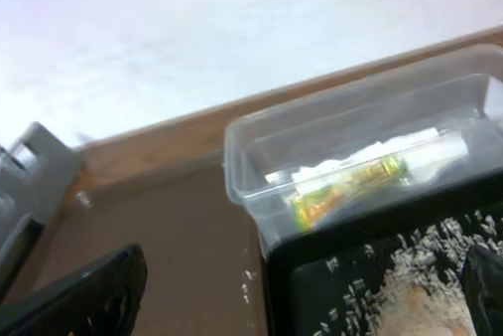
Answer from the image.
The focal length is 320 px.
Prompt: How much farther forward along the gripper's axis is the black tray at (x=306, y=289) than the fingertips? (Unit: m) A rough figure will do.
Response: approximately 0.15 m

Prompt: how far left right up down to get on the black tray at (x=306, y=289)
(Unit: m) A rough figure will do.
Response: right by 0.01 m, down by 0.17 m

